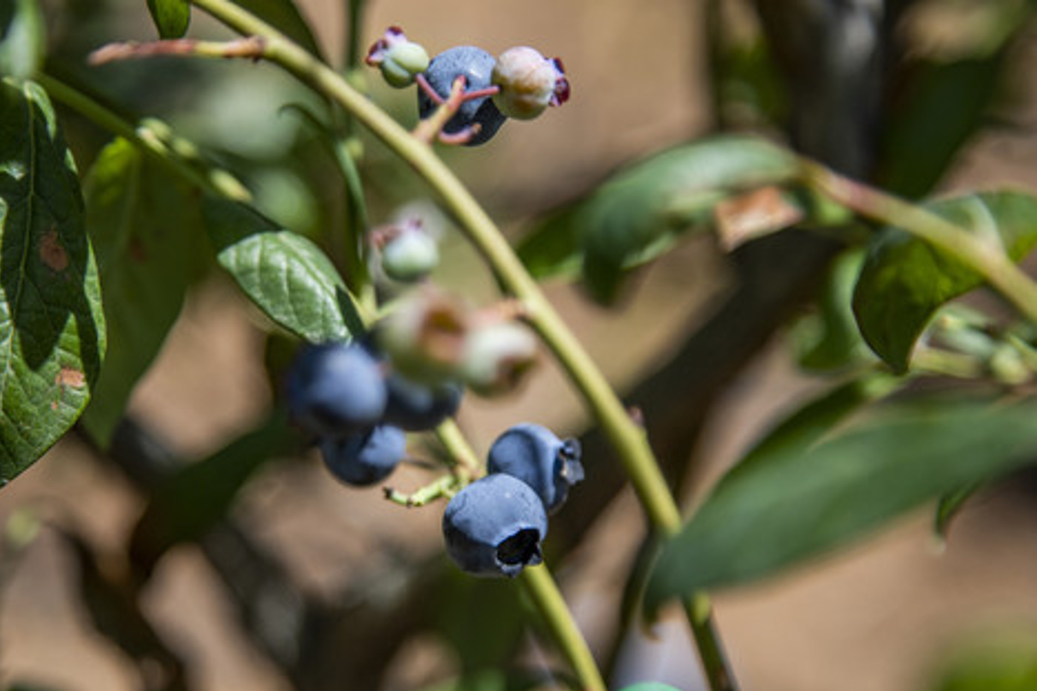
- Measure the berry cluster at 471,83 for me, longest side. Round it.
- approx. 0.03 meters
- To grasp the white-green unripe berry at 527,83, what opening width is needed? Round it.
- approx. 0.01 meters
